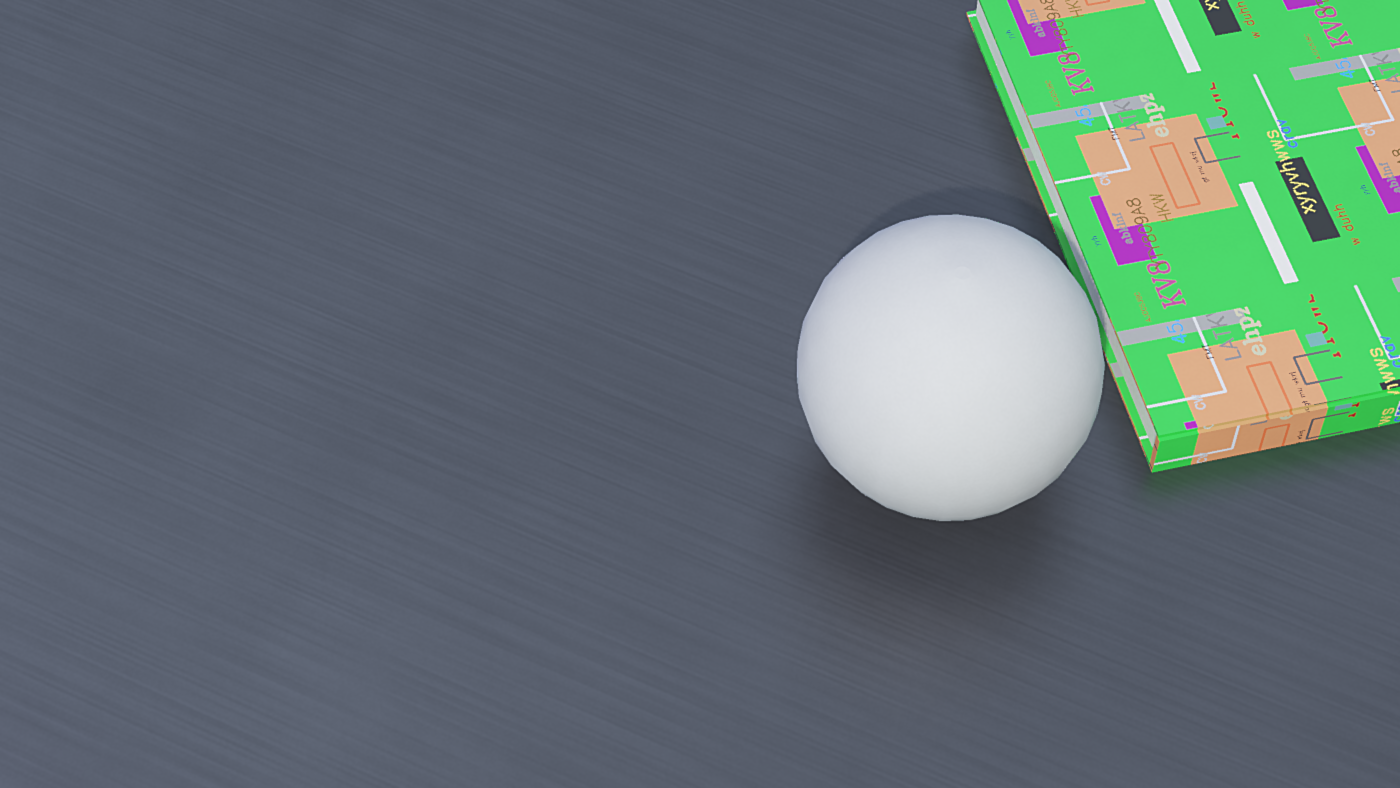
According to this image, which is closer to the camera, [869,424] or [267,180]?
[869,424]

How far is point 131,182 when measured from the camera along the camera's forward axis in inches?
27.30

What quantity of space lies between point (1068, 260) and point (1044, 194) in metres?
0.021

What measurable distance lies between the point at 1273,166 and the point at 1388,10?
0.062 metres

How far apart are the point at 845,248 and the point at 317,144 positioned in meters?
0.133

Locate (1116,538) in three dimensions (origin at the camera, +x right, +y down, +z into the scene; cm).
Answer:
(9.3, 3.2, 63.6)

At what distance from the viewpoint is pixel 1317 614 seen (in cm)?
62.5

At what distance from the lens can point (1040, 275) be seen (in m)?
0.600

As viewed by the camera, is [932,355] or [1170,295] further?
[1170,295]

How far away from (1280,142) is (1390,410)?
0.250ft

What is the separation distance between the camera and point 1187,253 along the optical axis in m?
0.666

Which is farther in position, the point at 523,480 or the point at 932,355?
the point at 523,480

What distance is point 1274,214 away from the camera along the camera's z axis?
0.673m

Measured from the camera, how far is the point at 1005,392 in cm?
59.0

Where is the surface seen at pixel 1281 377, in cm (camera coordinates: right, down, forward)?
(13.2, -0.4, 64.6)

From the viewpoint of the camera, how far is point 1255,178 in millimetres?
680

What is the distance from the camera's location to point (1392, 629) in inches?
24.52

